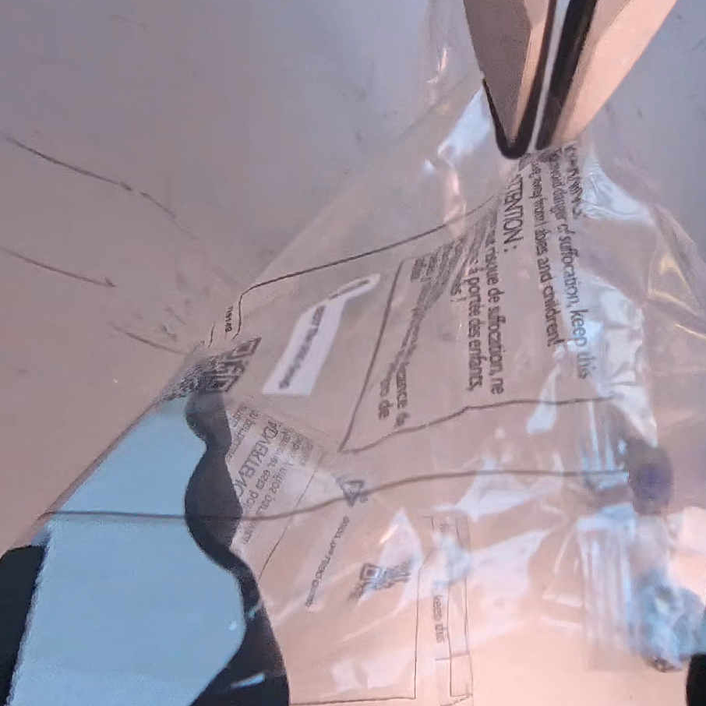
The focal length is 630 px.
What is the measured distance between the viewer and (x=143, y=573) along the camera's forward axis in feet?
0.276

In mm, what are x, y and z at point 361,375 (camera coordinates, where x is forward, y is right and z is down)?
(143, 4, 6)

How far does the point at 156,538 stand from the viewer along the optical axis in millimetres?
90

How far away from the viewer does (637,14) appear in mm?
110

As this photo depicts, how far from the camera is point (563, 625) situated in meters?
0.352

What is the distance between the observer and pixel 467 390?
0.120 meters

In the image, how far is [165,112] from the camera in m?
0.276

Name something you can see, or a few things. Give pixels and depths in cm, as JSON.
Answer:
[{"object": "bag", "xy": [473, 394], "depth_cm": 11.9}]

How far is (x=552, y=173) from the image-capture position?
0.122 m

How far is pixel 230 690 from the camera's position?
67 mm
